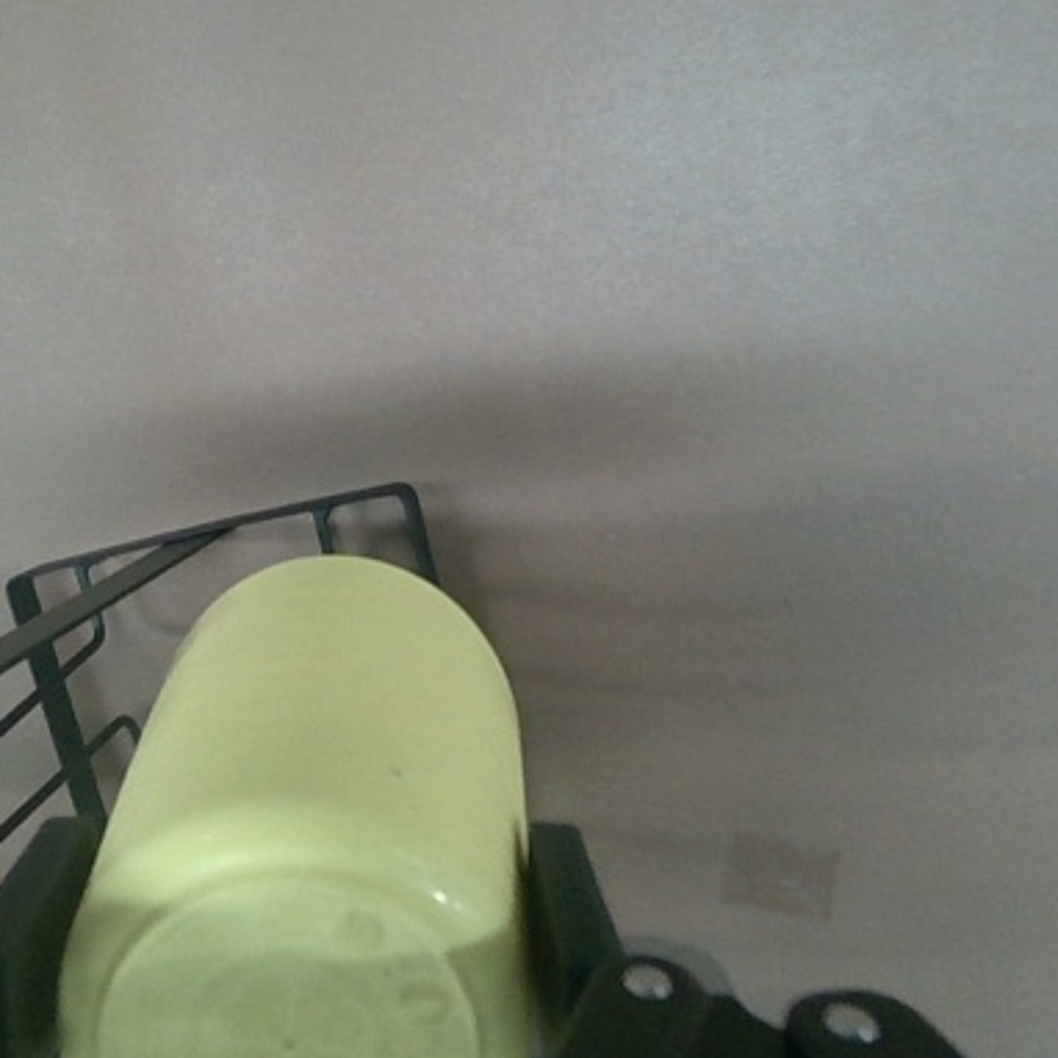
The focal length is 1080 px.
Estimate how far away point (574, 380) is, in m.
0.293
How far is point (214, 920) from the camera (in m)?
0.119
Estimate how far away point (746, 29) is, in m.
0.269
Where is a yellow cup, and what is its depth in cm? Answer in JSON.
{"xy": [292, 970], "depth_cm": 12.0}
